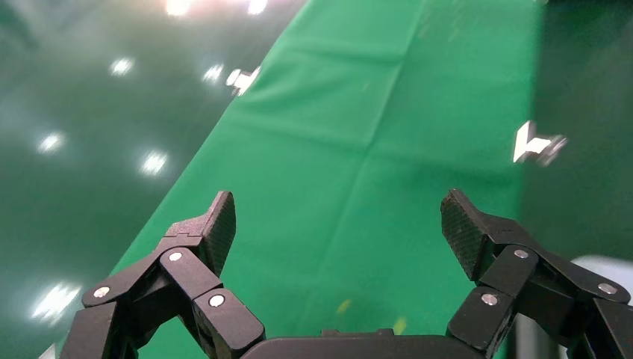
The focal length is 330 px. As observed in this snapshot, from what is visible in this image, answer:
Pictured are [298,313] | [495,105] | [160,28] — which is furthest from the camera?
[160,28]

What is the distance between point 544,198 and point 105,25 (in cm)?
112.1

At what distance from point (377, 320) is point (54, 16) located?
3.842 ft

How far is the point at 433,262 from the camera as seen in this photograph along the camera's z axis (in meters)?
0.492

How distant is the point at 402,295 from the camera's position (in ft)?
1.549

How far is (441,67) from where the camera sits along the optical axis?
70.8 cm

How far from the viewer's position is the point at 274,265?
20.11 inches

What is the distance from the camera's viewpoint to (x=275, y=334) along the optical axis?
18.12 inches

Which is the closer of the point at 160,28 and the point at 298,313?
the point at 298,313

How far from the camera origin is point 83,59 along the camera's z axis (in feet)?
2.666

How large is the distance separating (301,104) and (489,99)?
1.250 ft

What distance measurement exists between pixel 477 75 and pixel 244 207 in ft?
1.810

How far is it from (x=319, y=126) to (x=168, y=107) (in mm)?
338

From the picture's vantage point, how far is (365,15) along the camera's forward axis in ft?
2.738

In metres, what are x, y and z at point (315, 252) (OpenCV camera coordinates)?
(-0.003, 0.109, 0.516)

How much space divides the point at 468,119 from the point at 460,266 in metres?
0.298

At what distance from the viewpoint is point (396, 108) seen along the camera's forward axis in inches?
25.97

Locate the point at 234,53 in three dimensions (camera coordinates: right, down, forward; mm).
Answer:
(-201, -316, 787)

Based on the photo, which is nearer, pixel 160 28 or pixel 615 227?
pixel 615 227

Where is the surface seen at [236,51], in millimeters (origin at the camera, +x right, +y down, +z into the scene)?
(-197, -320, 789)

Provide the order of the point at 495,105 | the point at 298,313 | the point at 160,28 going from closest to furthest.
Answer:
the point at 298,313 → the point at 495,105 → the point at 160,28

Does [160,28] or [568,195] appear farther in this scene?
[160,28]

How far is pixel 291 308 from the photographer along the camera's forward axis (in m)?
0.475
